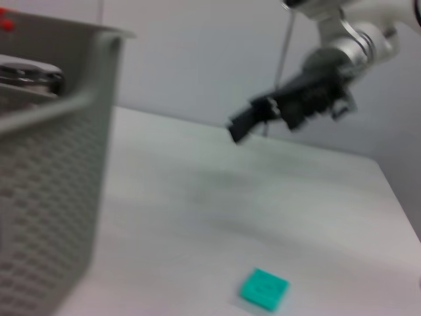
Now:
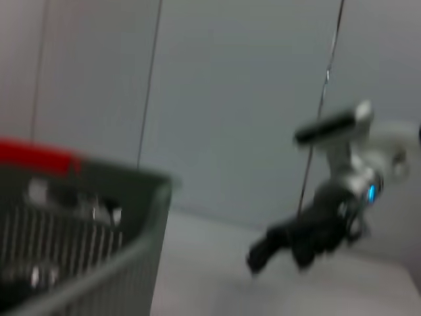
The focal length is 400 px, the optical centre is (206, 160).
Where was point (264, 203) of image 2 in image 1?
[233, 93]
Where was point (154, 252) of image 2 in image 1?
[97, 111]
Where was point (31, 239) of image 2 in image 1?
out of view
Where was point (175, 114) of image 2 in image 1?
out of view
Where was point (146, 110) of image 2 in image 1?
out of view
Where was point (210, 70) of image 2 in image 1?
out of view
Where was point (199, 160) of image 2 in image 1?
[161, 48]
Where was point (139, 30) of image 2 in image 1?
out of view
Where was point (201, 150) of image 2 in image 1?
[163, 36]
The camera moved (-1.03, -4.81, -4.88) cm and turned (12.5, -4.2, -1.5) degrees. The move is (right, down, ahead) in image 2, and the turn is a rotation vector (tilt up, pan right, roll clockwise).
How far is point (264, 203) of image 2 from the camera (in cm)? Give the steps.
Same point in image 1: (233, 93)
Lens distortion: small
Without the rotation = (233, 93) rotated by (-12.5, 4.2, 1.5) degrees = (263, 182)
Parallax in y = 182 − 203 = -21 px
Pixels from centre = 182 − 160 = 22 px
Depth = (focal length × move down − pixels from centre × move ahead) ÷ parallax = (400 × (-4.81) − 22 × (-4.88)) ÷ (-21) = (-1924 − (-107.36)) ÷ (-21) = -1816.64 ÷ (-21) = 86.5 cm
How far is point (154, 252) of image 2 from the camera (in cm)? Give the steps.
Same point in image 1: (97, 111)
Lens distortion: small
Without the rotation = (97, 111) rotated by (-12.5, 4.2, 1.5) degrees = (129, 196)
Parallax in y = 196 − 252 = -56 px
Pixels from centre = 196 − 160 = 36 px
Depth = (focal length × move down − pixels from centre × move ahead) ÷ parallax = (400 × (-4.81) − 36 × (-4.88)) ÷ (-56) = (-1924 − (-175.68)) ÷ (-56) = -1748.32 ÷ (-56) = 31.2 cm
